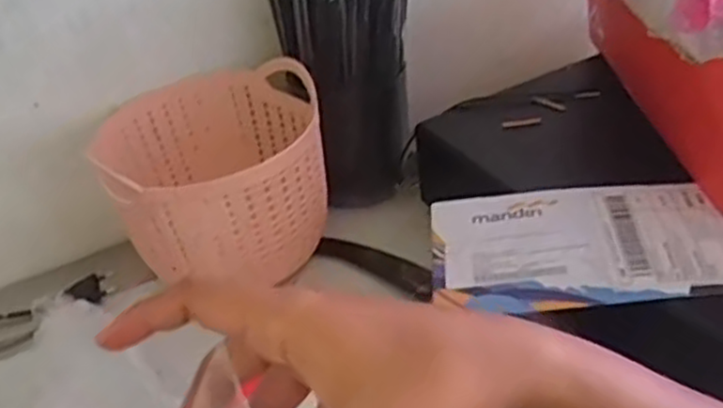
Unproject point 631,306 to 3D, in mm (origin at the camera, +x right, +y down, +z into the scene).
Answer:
(157, 59, 433)

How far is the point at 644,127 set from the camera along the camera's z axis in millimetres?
596

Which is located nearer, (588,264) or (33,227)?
(588,264)

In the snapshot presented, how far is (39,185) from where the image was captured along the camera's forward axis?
633 millimetres

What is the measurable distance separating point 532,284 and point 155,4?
1.251 feet

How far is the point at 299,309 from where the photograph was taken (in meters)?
0.261

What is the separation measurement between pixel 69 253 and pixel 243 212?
0.669 ft

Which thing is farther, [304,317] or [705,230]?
[705,230]

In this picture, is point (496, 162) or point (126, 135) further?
point (126, 135)

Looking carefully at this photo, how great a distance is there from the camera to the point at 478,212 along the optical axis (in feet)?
1.715

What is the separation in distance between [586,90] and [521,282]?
0.242 m

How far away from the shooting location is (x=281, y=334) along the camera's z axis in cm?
26.4

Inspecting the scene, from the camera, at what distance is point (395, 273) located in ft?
1.997

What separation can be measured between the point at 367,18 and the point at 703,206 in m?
0.287

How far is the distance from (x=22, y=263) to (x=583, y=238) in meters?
0.466

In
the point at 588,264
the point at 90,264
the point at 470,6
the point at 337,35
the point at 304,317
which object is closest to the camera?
the point at 304,317

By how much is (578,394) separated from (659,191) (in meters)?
0.279

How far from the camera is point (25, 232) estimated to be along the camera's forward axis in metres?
0.639

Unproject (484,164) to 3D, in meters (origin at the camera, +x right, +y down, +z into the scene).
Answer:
(0.094, -0.030, 0.571)

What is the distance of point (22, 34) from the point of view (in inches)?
23.12

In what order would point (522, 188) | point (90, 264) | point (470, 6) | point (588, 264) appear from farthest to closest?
point (470, 6) > point (90, 264) > point (522, 188) > point (588, 264)

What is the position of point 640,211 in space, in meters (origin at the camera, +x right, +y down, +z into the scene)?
(0.184, 0.005, 0.492)

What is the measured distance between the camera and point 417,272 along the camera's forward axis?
0.600m
